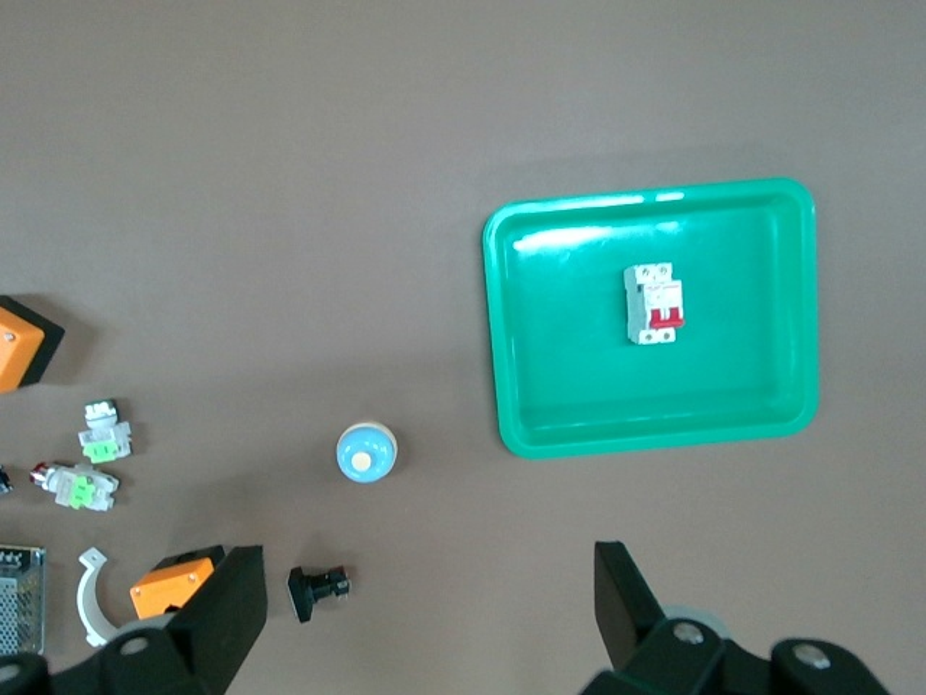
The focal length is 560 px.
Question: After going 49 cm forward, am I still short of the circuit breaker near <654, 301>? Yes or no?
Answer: no

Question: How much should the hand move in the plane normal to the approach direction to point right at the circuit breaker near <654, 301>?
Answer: right: 19.1 cm, up: 6.2 cm

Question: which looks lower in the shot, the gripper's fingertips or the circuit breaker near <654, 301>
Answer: the gripper's fingertips

